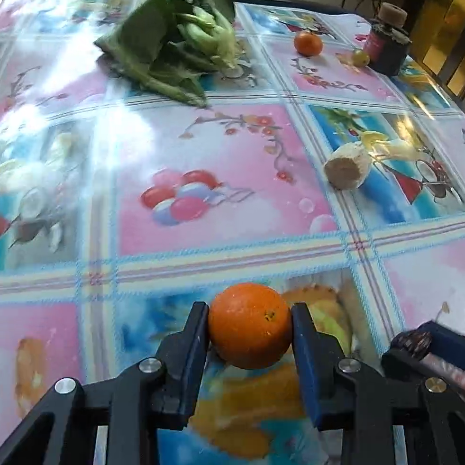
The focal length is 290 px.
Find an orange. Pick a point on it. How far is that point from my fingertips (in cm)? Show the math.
Where the fingertips would meet: pixel (249, 310), depth ≈ 13.1 cm
Orange: pixel (249, 317), depth ≈ 10.2 cm
Forward = object depth - fingertip depth = 10.2 - 13.1 = -2.9 cm
Right of the fingertips ≈ 0.0 cm
Down from the fingertips ≈ -0.5 cm
Straight-line distance = √(forward² + right² + down²) = √((-2.9)² + 0.0² + (-0.5)²) = 2.9 cm
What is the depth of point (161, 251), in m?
0.15
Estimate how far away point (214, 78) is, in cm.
23.2
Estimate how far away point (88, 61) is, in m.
0.23
